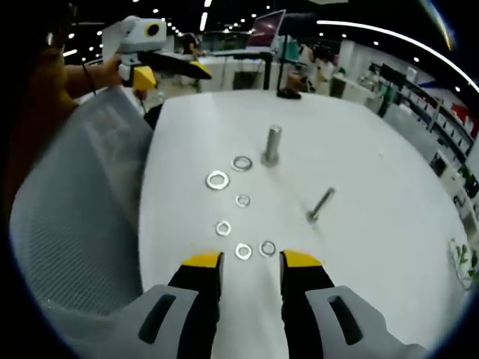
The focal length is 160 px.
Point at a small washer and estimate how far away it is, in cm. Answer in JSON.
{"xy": [238, 166], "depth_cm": 25.5}
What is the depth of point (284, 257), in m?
0.09
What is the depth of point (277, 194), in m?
0.22
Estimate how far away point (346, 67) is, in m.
3.07
